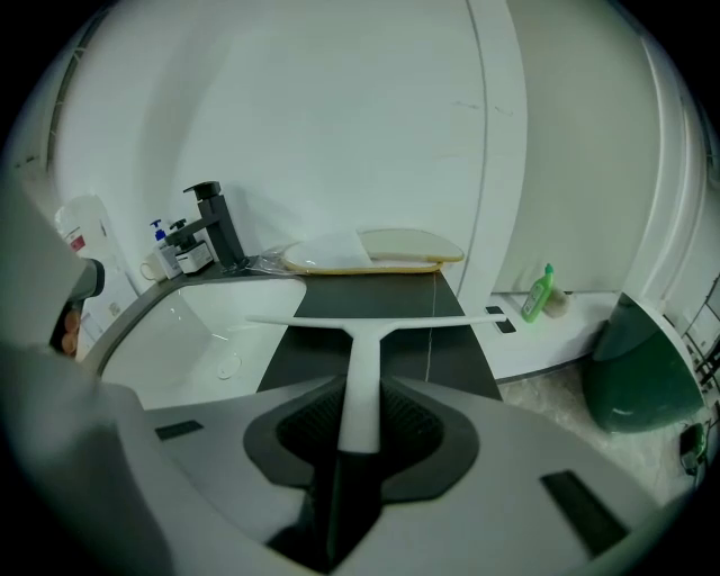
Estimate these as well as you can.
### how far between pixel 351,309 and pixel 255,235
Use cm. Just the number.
30.9

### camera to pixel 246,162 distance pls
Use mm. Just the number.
247

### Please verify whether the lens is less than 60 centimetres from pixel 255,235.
yes

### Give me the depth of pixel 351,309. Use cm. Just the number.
18.9

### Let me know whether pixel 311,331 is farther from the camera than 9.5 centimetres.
yes

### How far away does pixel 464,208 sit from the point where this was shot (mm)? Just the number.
284

